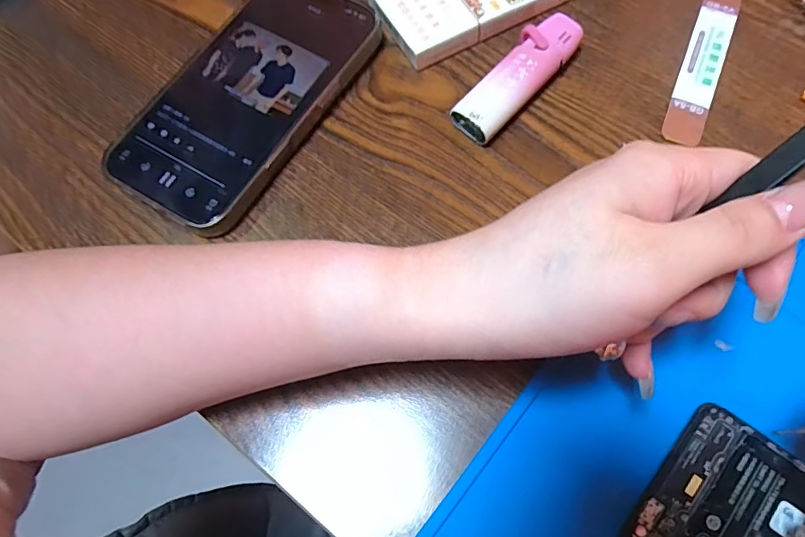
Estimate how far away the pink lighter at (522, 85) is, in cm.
25.3
